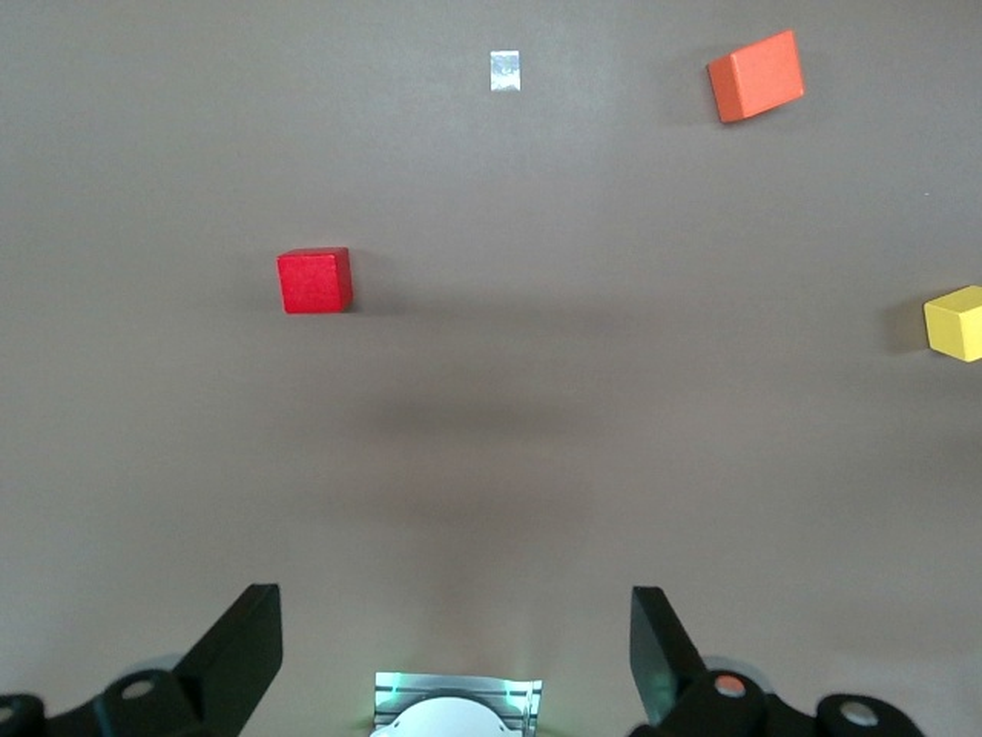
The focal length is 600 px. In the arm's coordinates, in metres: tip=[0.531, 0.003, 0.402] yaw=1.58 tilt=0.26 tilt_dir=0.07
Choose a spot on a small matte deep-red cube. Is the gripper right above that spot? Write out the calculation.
Small matte deep-red cube: at (315, 275)
Going straight down, the gripper lands at: (475, 292)
Gap right in the image ≈ -0.131 m
Gap up in the image ≈ 0.028 m
Image right, in the arm's axes = (cos(yaw), sin(yaw)) = (cos(1.58), sin(1.58)) = (-0.009, 1.000)
Image up, in the arm's axes = (-sin(yaw), cos(yaw)) = (-1.000, -0.009)
Move = gap right × image right + gap up × image up = -0.131 × (-0.009, 1.000) + 0.028 × (-1.000, -0.009) = (-0.027, -0.131) m
Target = tip + move = (0.531, 0.003) + (-0.027, -0.131) = (0.504, -0.128) m
Length of the move = √((-0.027)² + (-0.131)²) = 0.134 m
Lined up (within 0.02 m)? 0.134 ≥ 0.02, so no
